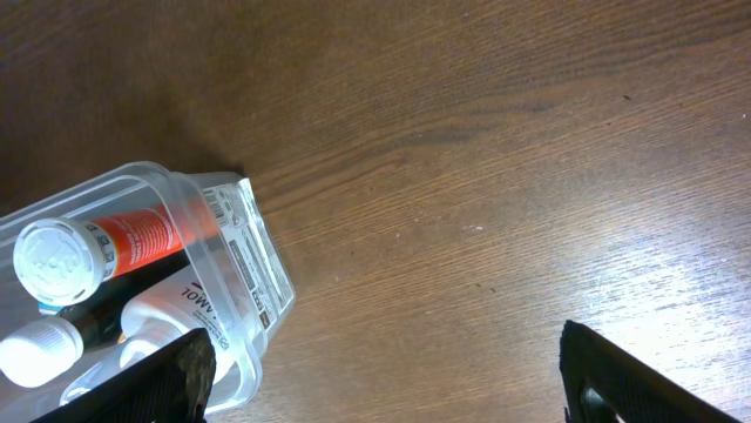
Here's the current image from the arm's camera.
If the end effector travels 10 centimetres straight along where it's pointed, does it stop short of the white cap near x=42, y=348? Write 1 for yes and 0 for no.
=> 0
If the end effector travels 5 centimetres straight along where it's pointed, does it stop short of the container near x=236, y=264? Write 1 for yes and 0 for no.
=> 1
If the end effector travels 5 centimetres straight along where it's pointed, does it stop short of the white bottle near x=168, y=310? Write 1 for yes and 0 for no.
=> 1
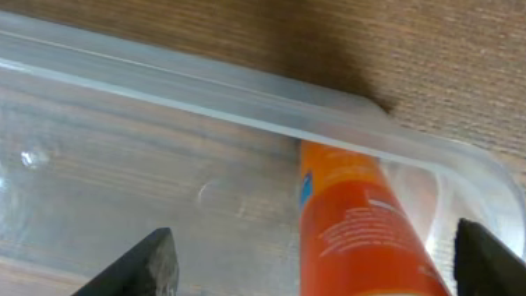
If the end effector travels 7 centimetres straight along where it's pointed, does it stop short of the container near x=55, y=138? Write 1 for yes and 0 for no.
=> 1
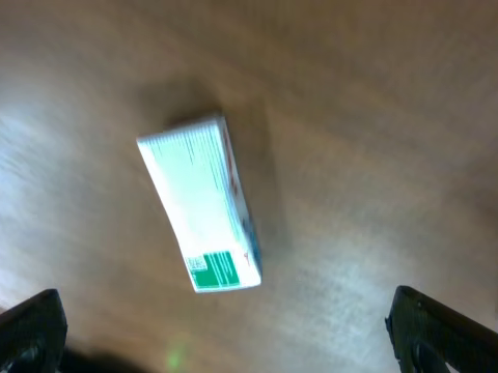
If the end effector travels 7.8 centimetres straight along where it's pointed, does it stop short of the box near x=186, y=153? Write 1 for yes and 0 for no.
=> 1
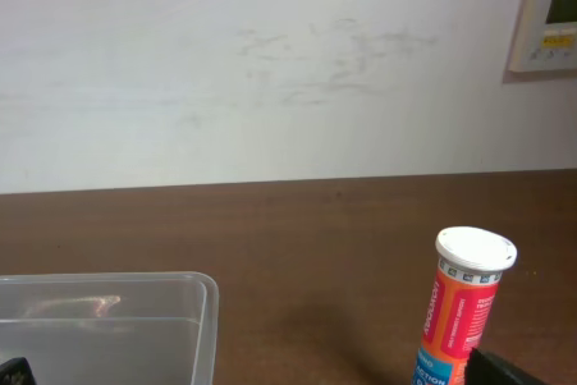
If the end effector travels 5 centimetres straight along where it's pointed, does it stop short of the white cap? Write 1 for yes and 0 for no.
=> 1
